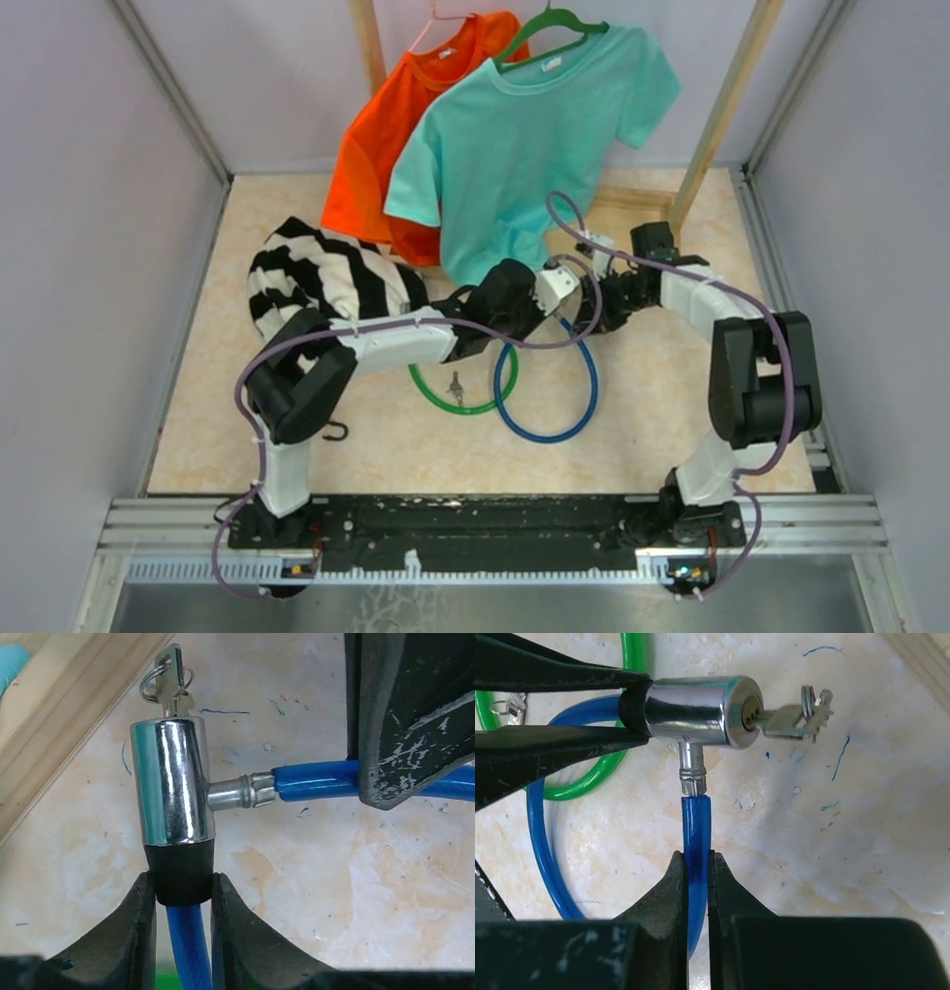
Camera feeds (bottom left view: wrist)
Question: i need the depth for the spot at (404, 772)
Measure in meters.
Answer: About 0.128 m from the camera.

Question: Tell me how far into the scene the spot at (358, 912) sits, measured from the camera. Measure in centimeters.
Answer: Close to 19.9 cm.

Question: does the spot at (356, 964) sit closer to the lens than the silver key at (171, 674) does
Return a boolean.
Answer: false

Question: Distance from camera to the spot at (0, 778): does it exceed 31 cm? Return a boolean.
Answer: false

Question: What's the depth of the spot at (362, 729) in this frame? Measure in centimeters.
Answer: 11.4 cm, roughly.

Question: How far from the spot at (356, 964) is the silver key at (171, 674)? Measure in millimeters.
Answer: My estimate is 150 mm.

